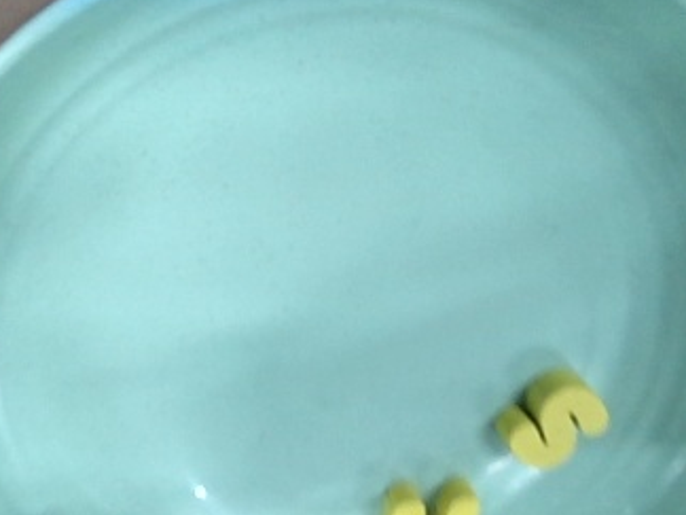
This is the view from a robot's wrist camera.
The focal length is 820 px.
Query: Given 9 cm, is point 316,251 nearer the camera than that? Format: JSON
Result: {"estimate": false}
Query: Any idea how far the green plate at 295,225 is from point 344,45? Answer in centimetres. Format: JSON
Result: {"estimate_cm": 3.7}
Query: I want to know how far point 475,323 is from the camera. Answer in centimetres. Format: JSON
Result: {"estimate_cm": 19.2}
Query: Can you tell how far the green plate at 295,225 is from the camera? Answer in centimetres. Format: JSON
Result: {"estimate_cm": 17.3}
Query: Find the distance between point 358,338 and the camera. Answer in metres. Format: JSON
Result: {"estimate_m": 0.187}
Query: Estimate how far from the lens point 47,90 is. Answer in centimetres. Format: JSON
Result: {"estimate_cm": 14.2}
